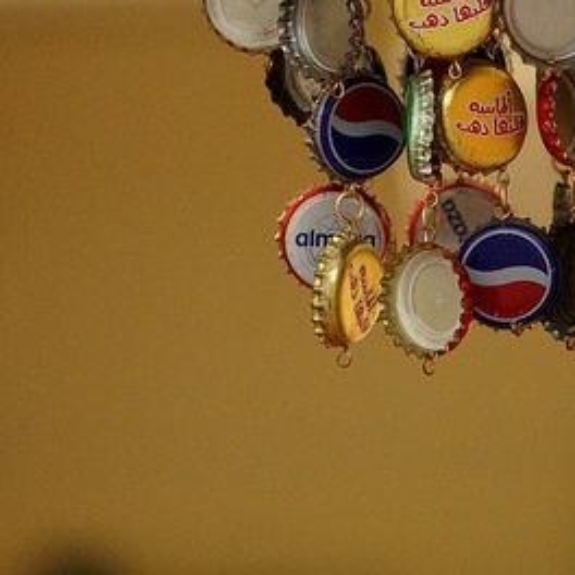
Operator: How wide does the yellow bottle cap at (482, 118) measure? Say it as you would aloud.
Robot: one inch
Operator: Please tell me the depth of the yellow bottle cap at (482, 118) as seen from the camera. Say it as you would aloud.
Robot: forty-six inches
